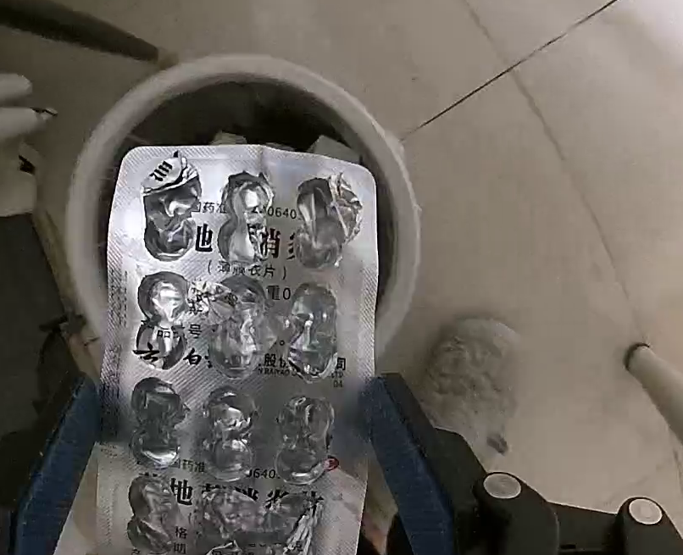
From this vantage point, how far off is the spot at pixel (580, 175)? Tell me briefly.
Roughly 20.9 in from the viewpoint.
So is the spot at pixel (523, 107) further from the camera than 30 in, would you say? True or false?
False
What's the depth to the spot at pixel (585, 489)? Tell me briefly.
Around 23.5 in.
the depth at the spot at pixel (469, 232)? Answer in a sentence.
The spot at pixel (469, 232) sits about 21.5 in away.
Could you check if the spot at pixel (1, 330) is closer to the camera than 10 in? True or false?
False
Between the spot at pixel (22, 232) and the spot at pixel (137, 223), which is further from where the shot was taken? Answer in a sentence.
The spot at pixel (22, 232) is the farther one.
